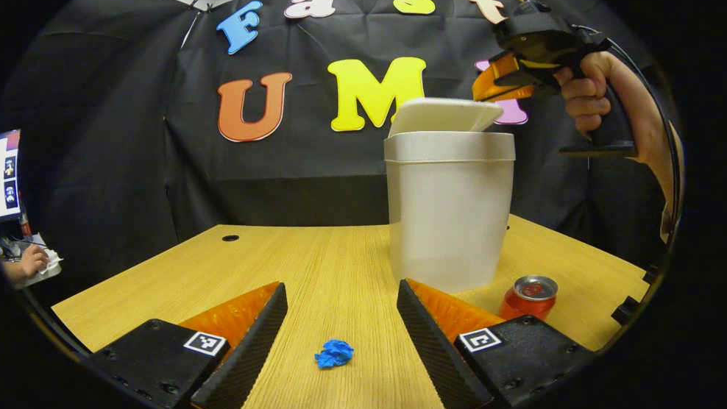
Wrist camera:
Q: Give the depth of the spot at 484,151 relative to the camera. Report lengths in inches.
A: Approx. 10.7 in
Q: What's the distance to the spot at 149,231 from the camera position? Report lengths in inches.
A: Approx. 22.1 in
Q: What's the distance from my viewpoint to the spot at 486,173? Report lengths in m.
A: Approx. 0.282 m
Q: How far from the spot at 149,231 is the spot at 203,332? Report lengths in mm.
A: Approx. 836 mm
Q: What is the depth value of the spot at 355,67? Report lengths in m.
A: Approx. 0.645 m
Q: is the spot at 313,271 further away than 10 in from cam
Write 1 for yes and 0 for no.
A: 1
